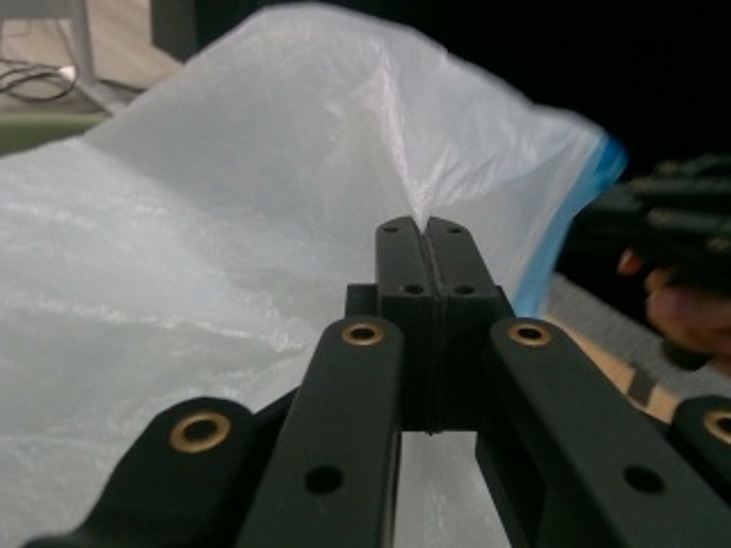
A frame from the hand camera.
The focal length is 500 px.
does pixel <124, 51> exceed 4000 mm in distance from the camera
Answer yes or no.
No
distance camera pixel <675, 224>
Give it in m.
0.189
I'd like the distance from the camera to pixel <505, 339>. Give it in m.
0.078
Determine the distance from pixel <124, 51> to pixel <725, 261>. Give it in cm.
249.4
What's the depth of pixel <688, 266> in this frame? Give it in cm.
19.1
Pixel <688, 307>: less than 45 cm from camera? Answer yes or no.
Yes
